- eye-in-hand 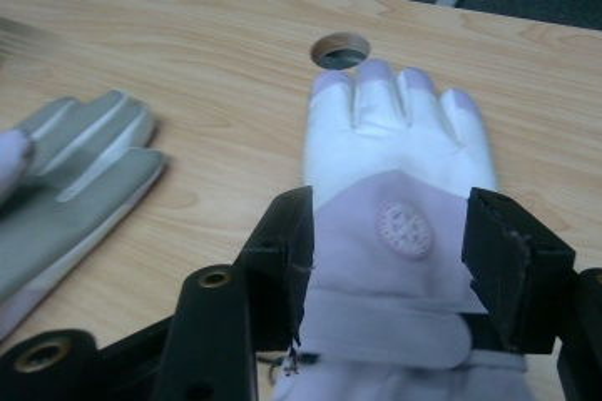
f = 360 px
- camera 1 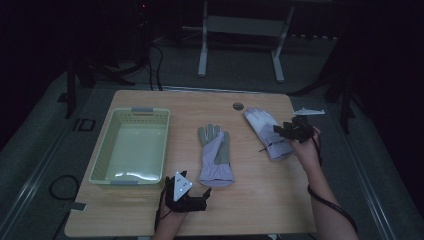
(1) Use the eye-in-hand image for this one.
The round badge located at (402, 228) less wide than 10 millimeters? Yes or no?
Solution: no
